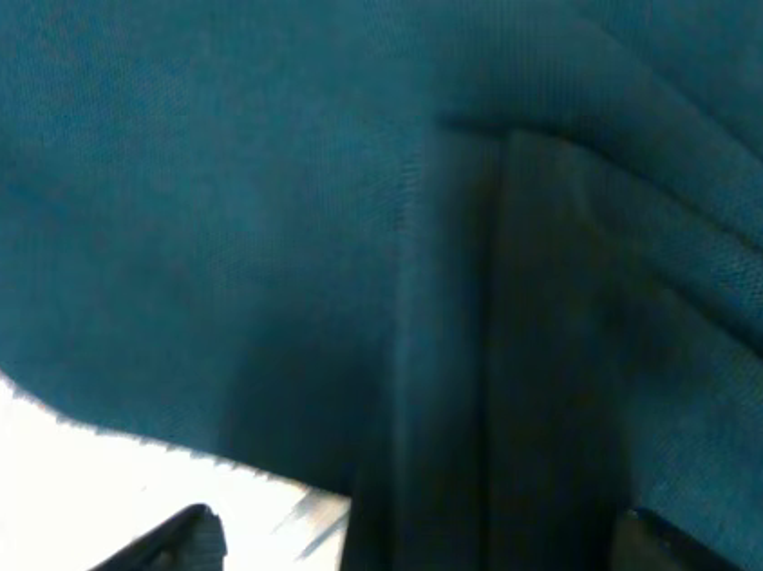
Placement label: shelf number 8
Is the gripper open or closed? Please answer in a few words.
The gripper is open.
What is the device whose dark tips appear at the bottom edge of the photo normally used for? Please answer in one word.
Grasping
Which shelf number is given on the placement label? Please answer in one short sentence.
The placement label gives shelf number 8.
Is the spot at column 114, row 215 on the left or right of the gripper as seen in the photo?
left
Along the gripper's pointing direction, would the spot at column 114, row 215 lie beyond a 70 mm advance? Reply YES or NO.
NO
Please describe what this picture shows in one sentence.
The picture shows a close, blurry view of dark teal fabric with folds, above a bright white area at the lower left, with two dark gripper tips at the bottom edge.
